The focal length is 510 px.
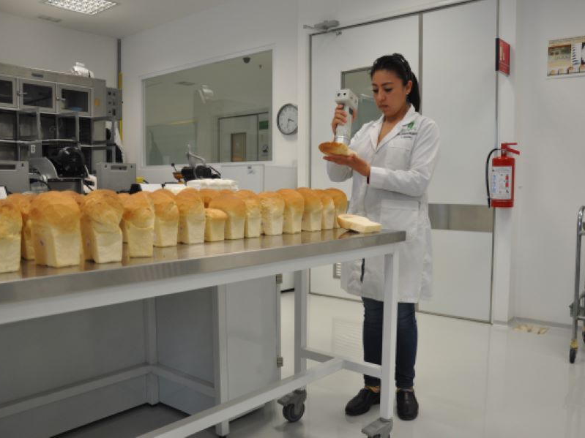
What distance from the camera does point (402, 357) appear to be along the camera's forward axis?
2241 mm

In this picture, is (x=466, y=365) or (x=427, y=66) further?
(x=427, y=66)

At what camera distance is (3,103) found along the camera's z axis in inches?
219

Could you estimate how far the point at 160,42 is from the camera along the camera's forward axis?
6.85 meters

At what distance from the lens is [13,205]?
1123mm

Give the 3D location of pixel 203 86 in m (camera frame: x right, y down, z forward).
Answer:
(-1.12, -1.67, 6.39)

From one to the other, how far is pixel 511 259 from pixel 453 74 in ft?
4.80

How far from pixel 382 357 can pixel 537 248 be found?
233cm

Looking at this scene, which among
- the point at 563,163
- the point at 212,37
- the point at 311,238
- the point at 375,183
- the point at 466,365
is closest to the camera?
the point at 311,238

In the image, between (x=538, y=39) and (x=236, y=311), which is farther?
(x=538, y=39)

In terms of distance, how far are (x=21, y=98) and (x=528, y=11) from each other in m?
5.13

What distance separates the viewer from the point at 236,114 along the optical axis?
597cm

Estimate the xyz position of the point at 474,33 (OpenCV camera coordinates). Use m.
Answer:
(1.35, -1.37, 3.74)

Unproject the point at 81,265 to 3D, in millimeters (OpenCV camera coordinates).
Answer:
(-459, 100, 1107)

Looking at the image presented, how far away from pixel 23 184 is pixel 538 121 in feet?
11.6

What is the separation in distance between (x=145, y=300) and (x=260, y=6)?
418 centimetres

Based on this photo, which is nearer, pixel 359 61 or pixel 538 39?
pixel 538 39

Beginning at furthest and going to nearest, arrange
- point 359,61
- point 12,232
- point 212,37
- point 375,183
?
point 212,37 > point 359,61 > point 375,183 > point 12,232

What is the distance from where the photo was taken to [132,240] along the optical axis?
1.24 meters

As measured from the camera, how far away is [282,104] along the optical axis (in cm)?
536

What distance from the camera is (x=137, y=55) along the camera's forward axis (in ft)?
23.7

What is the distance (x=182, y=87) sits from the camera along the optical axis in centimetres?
670

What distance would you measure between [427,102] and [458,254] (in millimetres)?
1222
